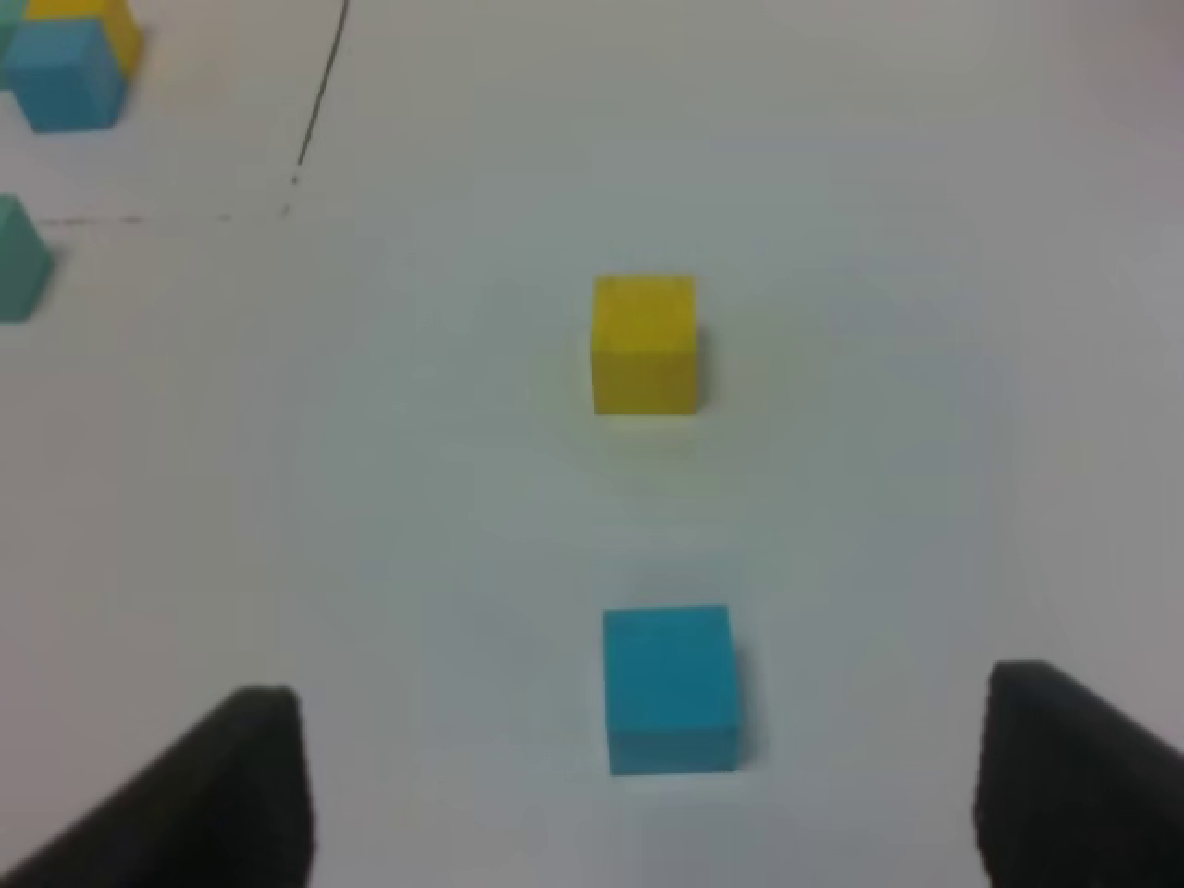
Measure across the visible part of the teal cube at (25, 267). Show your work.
True size ~ 4.6 cm
Edges: (25, 213), (25, 319)
Size in pixels = 319 - 213 = 106 px
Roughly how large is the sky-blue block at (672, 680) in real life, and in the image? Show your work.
True size ~ 5.1 cm
Edges: (669, 609), (676, 772)
Size in pixels = sqrt((676 - 669)**2 + (772 - 609)**2) = 163 px
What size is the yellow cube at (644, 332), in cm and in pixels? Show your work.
True size ~ 5.4 cm
Edges: (644, 276), (644, 413)
Size in pixels = 413 - 276 = 137 px
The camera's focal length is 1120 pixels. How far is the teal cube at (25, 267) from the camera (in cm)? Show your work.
Distance from the camera = focal length * true size / size in pixels = 1120 * 4.6 / 106 = 48.6 cm
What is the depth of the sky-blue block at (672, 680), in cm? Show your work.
Distance from the camera = focal length * true size / size in pixels = 1120 * 5.1 / 163 = 35.0 cm
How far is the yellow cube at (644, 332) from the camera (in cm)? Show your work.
Distance from the camera = focal length * true size / size in pixels = 1120 * 5.4 / 137 = 44.1 cm
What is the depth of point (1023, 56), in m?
0.597
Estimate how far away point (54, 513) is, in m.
0.433
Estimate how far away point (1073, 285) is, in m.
0.492
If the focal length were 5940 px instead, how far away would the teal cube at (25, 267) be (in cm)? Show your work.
Distance from the camera = focal length * true size / size in pixels = 5940 * 4.6 / 106 = 257.8 cm
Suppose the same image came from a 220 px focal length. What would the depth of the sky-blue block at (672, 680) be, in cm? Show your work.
Distance from the camera = focal length * true size / size in pixels = 220 * 5.1 / 163 = 6.9 cm
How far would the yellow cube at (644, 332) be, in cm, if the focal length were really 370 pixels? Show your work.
Distance from the camera = focal length * true size / size in pixels = 370 * 5.4 / 137 = 14.6 cm
